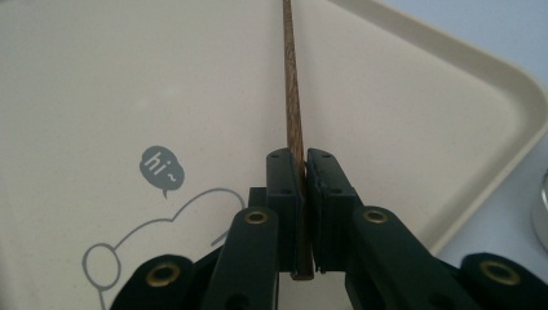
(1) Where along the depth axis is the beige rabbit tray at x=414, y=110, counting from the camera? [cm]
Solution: 15.6 centimetres
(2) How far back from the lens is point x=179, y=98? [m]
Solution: 0.173 metres
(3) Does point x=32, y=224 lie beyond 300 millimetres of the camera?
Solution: No
